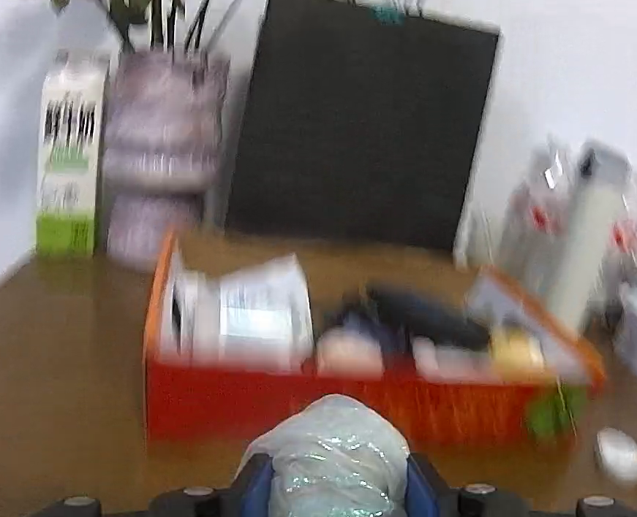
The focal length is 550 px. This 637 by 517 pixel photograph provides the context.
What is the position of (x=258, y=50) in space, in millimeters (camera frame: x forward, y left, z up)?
(536, 63, 217)

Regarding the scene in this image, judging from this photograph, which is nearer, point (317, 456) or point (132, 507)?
point (317, 456)

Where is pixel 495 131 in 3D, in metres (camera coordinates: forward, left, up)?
(0.674, -0.227, 0.170)

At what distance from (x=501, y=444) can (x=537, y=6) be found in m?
0.555

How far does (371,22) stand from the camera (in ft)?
1.764

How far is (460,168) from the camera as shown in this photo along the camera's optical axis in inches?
22.46

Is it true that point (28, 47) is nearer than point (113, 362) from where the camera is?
No

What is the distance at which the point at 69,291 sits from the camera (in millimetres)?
501

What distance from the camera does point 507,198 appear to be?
2.300ft

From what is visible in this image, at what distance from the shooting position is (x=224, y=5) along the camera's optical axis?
0.605 metres

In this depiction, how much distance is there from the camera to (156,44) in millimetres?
515

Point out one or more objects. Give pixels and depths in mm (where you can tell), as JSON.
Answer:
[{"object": "red cardboard box", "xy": [249, 401], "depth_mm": 308}, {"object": "small white disc", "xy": [619, 452], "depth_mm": 364}, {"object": "black paper bag", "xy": [361, 122], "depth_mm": 562}, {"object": "crumpled clear plastic bag", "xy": [336, 502]}, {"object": "milk carton", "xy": [72, 158], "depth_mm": 563}]

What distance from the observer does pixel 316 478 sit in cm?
13.1

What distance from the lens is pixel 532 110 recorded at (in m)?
0.665

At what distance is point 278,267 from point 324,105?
0.605 ft

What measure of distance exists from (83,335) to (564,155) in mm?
601

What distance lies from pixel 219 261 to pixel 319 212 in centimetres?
13.2

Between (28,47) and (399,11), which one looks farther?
(28,47)
